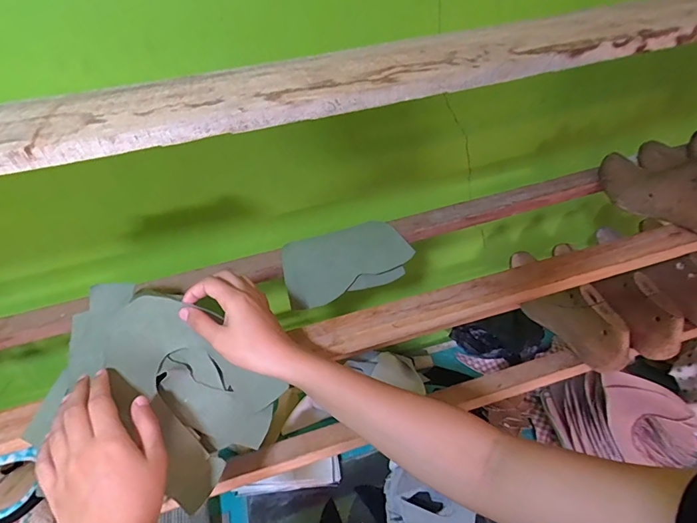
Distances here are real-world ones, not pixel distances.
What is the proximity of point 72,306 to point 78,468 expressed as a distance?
0.297 meters

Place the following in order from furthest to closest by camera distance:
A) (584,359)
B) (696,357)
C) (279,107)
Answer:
1. (696,357)
2. (584,359)
3. (279,107)

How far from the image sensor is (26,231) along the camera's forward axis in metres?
0.642

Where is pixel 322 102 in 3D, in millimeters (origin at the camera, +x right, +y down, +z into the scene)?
(-20, -120, 322)

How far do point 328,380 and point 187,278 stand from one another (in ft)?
0.916

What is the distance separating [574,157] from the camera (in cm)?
92.0

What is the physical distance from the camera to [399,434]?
373mm

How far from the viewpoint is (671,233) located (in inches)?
21.74

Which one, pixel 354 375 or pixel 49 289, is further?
pixel 49 289

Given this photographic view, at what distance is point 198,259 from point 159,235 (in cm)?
7.5

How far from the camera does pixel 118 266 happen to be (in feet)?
2.327

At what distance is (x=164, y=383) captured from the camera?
0.411m

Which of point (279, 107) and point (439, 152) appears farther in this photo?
point (439, 152)

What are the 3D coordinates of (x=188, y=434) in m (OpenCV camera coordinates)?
(-0.153, 0.165, 0.407)

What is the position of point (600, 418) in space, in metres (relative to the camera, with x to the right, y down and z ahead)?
(0.450, 0.279, 0.759)

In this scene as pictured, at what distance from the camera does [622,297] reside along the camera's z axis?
0.639 meters

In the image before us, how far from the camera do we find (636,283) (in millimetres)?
639

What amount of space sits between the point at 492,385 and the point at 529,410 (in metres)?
0.290

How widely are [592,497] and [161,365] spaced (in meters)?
0.369

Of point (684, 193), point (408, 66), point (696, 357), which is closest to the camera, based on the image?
point (408, 66)

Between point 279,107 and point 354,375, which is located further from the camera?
point 354,375

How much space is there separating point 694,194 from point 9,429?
31.90 inches

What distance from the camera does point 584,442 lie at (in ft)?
2.484
